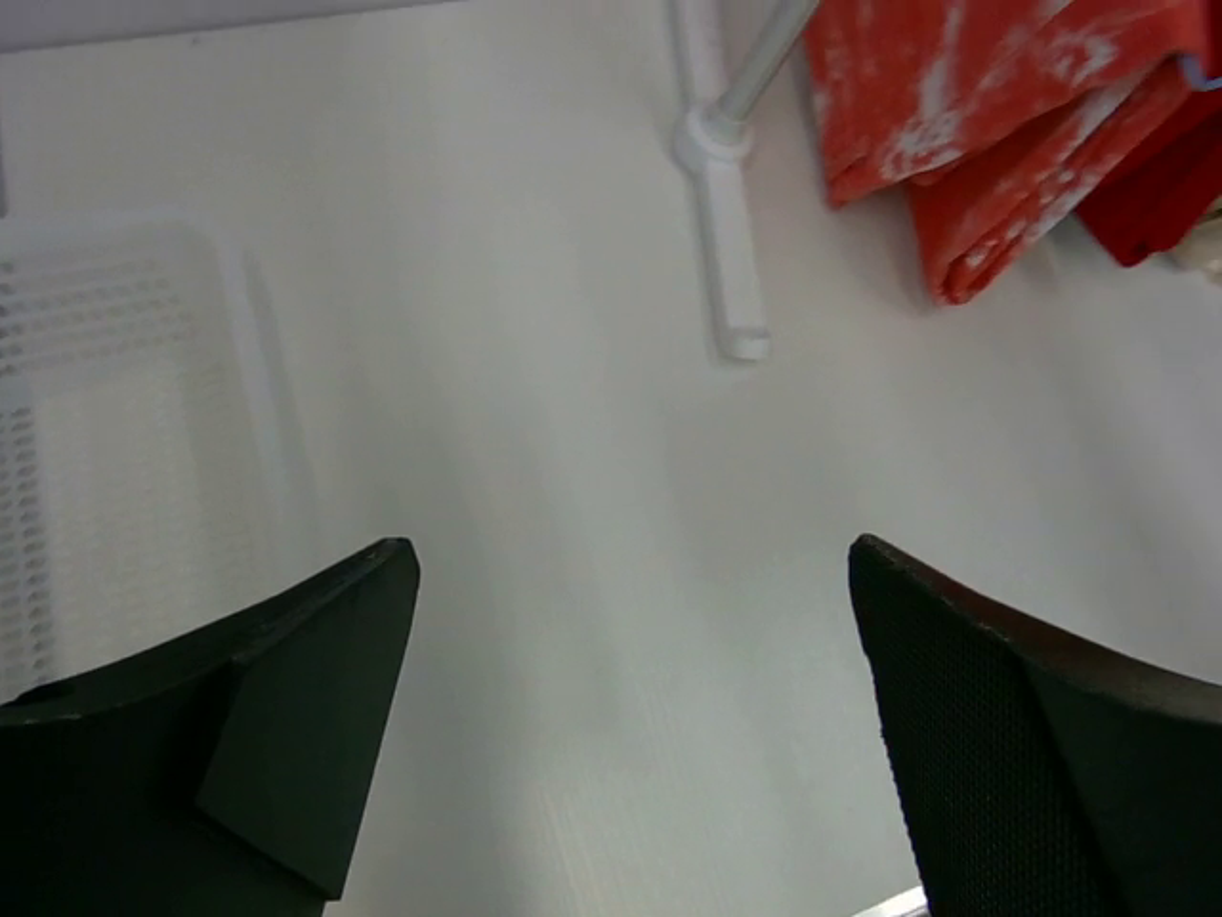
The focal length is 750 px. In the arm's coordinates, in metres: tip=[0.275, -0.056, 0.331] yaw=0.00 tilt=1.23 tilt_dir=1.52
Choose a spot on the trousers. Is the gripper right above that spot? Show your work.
Trousers: pixel (984, 125)
Going straight down, the gripper lands at: (559, 675)
Gap right in the picture ≈ 0.228 m
Gap up in the picture ≈ 0.293 m
Picture right, in the arm's axes = (cos(yaw), sin(yaw)) = (cos(0.00), sin(0.00)) = (1.000, 0.000)
Picture up, in the arm's axes = (-sin(yaw), cos(yaw)) = (0.000, 1.000)
Move = gap right * picture right + gap up * picture up = 0.228 * (1.000, 0.000) + 0.293 * (0.000, 1.000) = (0.228, 0.293) m
New position = tip + move = (0.275, -0.056) + (0.228, 0.293) = (0.503, 0.237) m
Distance to move = sqrt(0.228^2 + 0.293^2) = 0.371 m
Lined up (within 0.02 m)? 0.371 >= 0.02, so no
